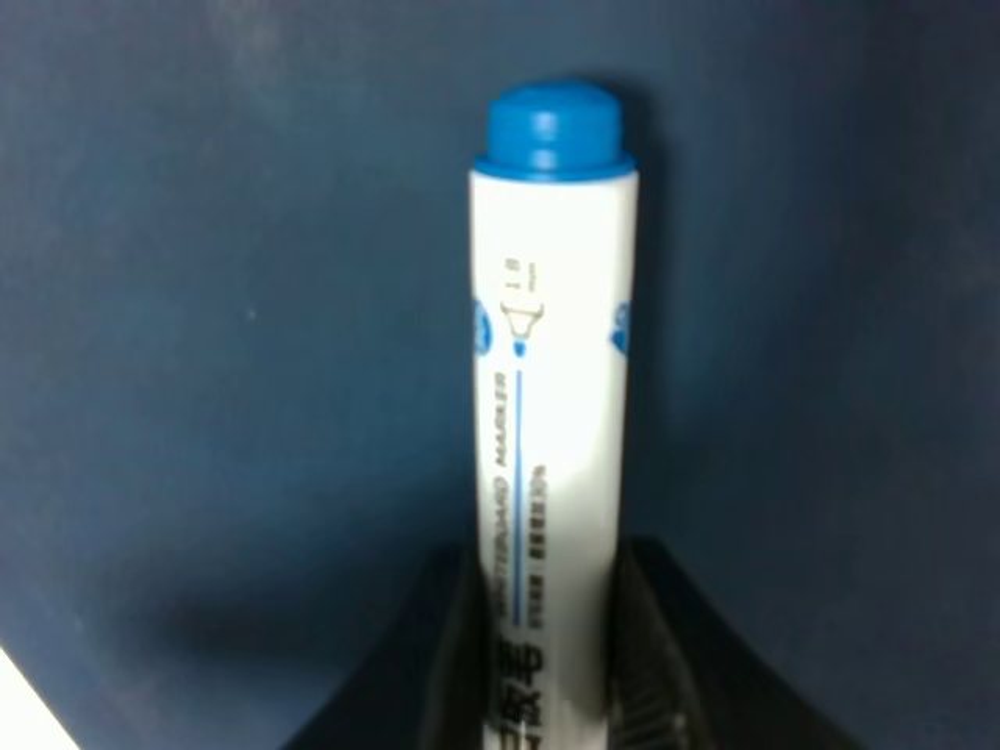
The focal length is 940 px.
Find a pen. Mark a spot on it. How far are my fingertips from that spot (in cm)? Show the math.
Where the fingertips would meet: pixel (534, 611), depth ≈ 12.4 cm
Pen: pixel (549, 389), depth ≈ 9.5 cm
Ahead = object depth − fingertip depth = 9.5 − 12.4 = -2.9 cm
Right of the fingertips ≈ 0.1 cm
Down from the fingertips ≈ -2.9 cm
Straight-line distance = √(ahead² + right² + down²) = √((-2.9)² + 0.1² + (-2.9)²) = 4.1 cm
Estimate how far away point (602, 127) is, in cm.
9.0
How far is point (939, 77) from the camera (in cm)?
11.3
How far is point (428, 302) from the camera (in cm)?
12.0
